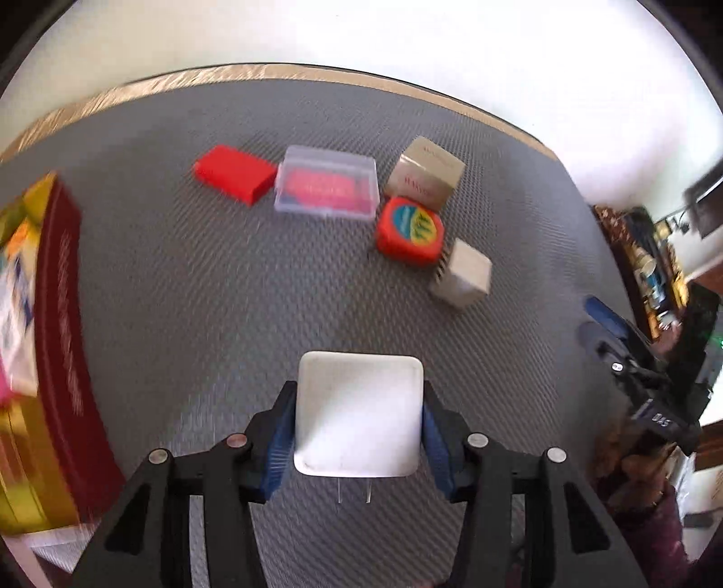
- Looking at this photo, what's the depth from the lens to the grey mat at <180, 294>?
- 136 mm
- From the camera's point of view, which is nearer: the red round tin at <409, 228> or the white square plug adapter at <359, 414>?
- the white square plug adapter
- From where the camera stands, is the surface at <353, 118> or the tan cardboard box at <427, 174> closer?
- the tan cardboard box at <427, 174>
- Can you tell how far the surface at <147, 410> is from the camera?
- 110 mm
